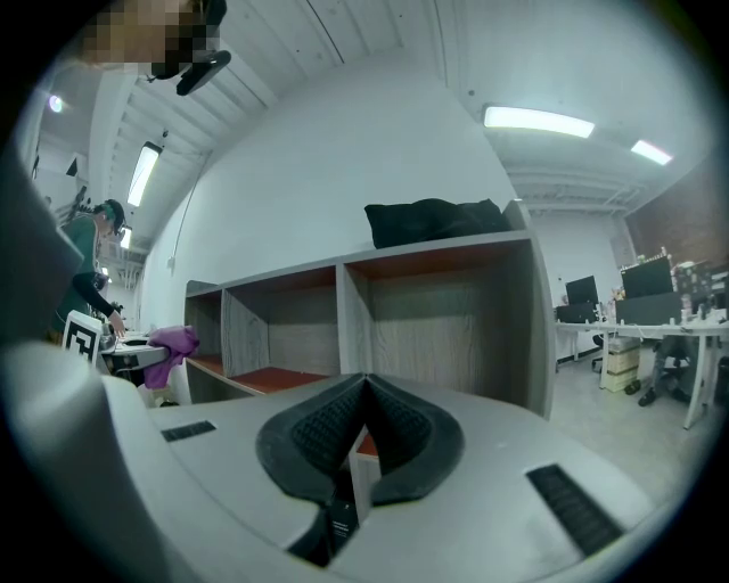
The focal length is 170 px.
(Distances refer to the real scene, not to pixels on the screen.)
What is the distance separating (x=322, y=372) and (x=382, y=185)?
0.472m

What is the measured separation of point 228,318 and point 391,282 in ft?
1.235

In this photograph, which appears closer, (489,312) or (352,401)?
(352,401)

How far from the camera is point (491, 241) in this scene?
171 millimetres

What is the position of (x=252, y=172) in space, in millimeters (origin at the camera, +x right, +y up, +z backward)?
(-535, 552, -643)

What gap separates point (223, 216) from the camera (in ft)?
2.189

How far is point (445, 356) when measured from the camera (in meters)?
0.287

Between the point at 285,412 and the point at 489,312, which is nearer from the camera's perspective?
the point at 285,412

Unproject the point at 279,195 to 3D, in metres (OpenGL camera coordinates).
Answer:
(-0.295, 0.322, -0.521)

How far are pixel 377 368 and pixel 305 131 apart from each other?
90.0cm

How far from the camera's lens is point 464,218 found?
203 mm

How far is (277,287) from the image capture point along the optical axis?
370 millimetres

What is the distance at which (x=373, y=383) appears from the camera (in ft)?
0.307

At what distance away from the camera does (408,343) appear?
314 mm

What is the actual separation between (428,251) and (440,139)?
1.328 feet

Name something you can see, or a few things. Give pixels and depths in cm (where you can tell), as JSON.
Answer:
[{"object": "shelf", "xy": [341, 323], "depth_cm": 22.0}, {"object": "cloth", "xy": [171, 341]}, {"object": "dark bag", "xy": [439, 220], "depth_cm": 23.2}]

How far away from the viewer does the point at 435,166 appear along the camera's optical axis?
0.347 m

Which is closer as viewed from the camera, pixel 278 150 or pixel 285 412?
pixel 285 412
